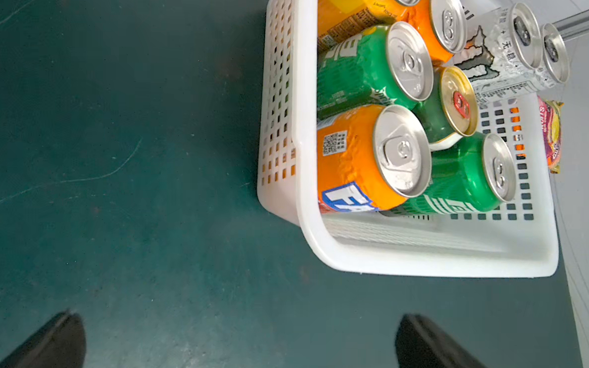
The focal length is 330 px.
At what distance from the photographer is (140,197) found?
222 mm

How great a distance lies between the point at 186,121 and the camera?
249 mm

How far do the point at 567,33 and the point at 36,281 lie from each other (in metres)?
0.962

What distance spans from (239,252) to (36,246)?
0.140 meters

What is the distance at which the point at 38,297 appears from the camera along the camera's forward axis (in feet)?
0.591

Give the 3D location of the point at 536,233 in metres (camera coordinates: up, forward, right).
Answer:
(-0.044, 0.393, 0.241)

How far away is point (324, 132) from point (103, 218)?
0.155m

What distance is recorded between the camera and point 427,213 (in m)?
0.339

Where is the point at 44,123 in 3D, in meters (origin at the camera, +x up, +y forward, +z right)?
(0.035, 0.185, -0.157)

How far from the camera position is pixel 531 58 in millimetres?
302

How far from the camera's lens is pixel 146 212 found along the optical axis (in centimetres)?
22.4

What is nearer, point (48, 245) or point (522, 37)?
point (48, 245)

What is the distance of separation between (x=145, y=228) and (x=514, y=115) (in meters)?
0.406

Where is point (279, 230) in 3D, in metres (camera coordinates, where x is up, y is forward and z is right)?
(-0.036, 0.299, -0.016)

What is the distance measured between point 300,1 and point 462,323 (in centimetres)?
42.1

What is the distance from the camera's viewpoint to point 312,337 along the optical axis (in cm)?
31.2

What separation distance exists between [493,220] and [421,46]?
0.245m

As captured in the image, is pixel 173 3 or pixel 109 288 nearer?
pixel 109 288

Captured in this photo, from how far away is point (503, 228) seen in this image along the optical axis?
41.0 centimetres

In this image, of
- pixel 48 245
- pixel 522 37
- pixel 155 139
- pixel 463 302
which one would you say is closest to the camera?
pixel 48 245

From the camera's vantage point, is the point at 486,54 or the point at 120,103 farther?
the point at 486,54

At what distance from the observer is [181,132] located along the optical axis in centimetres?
24.5

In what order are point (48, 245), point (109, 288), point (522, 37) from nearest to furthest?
point (48, 245), point (109, 288), point (522, 37)
